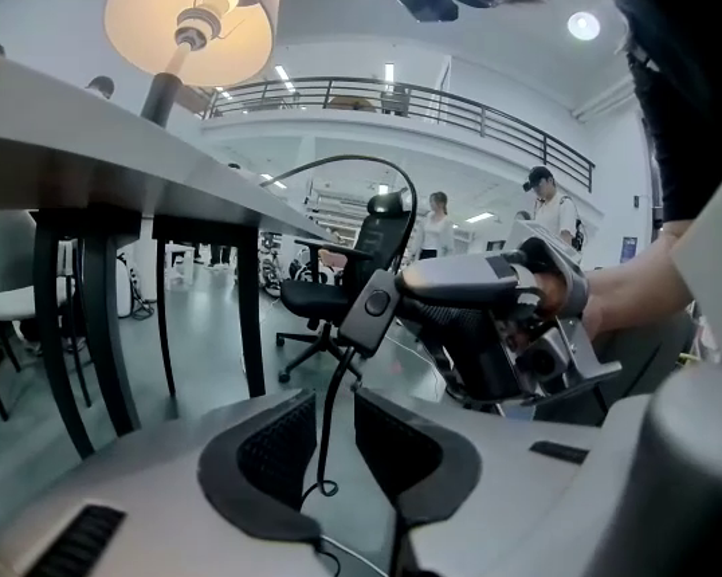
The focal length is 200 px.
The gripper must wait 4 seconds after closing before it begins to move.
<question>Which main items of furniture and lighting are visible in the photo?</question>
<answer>Table, lamp, office chair</answer>
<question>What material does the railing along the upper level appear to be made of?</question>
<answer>Metal</answer>
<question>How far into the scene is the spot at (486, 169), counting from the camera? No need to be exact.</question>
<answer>261 centimetres or so.</answer>
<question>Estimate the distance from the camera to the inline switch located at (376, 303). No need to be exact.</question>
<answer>I'd estimate 13 centimetres.</answer>
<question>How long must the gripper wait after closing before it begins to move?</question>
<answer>4 seconds</answer>
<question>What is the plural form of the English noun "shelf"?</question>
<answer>The plural form of "shelf" is "shelves".</answer>
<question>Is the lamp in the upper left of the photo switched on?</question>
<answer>Yes, the lamp is glowing with a warm light.</answer>
